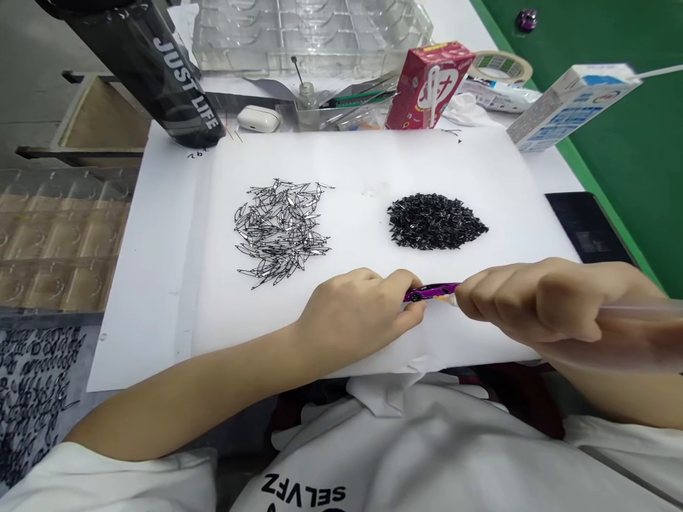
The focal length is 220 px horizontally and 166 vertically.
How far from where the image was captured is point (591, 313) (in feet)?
0.289

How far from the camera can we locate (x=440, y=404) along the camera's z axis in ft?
0.881

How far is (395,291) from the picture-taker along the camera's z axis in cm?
15.9

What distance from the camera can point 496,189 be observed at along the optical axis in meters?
0.289

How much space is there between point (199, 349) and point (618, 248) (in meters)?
0.482

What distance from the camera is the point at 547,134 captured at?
30.8cm

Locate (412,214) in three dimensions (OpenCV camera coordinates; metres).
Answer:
(0.080, -0.063, 0.260)

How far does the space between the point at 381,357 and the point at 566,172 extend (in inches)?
16.66

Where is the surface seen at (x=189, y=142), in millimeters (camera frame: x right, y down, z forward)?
(-213, -209, 308)

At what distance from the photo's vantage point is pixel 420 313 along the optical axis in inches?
7.36

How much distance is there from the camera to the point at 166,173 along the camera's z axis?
0.951ft

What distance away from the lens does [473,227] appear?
263 mm

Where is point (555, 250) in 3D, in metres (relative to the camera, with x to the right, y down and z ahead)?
(0.241, -0.008, 0.262)

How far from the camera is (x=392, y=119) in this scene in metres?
0.327

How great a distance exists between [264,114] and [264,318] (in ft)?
1.186

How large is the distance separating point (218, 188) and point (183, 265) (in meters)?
0.127
